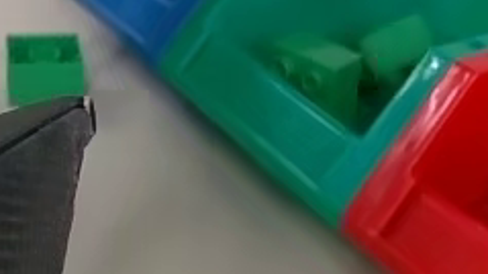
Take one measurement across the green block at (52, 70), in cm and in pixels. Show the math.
Physical size ~ 3.1 cm
Opposite edges: (7, 70), (84, 70)
Size in pixels = 84 - 7 = 77 px
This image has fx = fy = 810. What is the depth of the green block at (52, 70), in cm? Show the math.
Distance = focal length * physical size / size in pixels = 810 * 3.1 / 77 = 32.6 cm
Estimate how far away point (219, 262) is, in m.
0.271
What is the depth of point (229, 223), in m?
0.291
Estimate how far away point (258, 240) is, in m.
0.284
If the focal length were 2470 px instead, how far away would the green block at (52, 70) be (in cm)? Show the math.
Distance = focal length * physical size / size in pixels = 2470 * 3.1 / 77 = 99.4 cm
